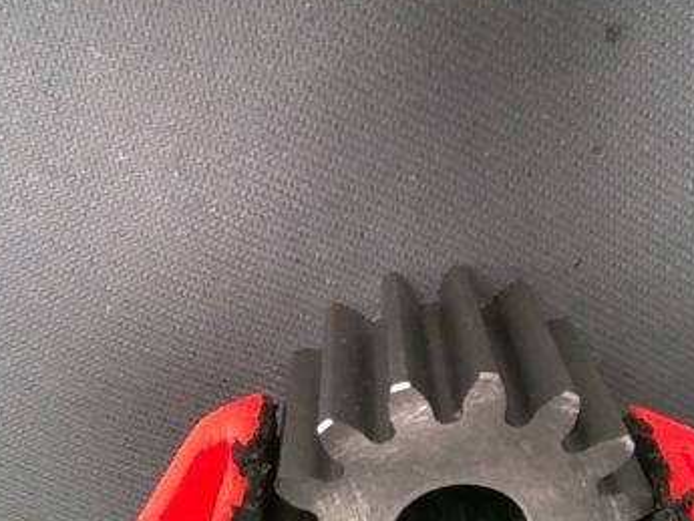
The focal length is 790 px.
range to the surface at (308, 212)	9.2 centimeters
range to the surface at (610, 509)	8.1 centimeters
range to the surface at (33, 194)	9.1 centimeters
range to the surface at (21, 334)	9.9 centimeters
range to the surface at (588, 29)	8.2 centimeters
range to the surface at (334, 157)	8.9 centimeters
